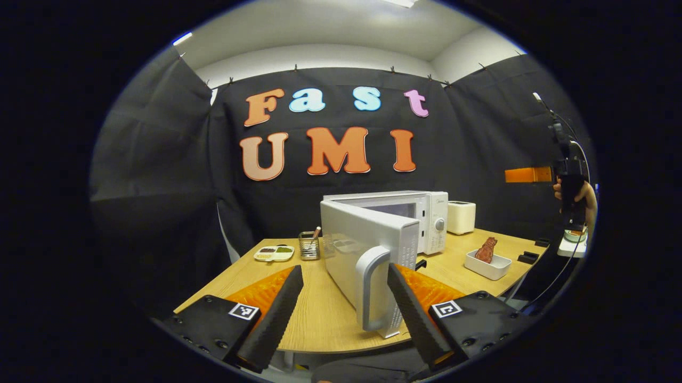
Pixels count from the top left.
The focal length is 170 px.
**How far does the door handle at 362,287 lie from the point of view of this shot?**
Estimated at 16.8 centimeters.

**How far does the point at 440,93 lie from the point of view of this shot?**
Estimated at 99.5 centimeters.

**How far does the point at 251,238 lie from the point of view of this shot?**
Estimated at 101.9 centimeters.

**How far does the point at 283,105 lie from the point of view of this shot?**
Estimated at 95.7 centimeters.

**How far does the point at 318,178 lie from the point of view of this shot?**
Estimated at 98.8 centimeters.

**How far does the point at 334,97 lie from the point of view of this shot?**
Estimated at 98.9 centimeters.

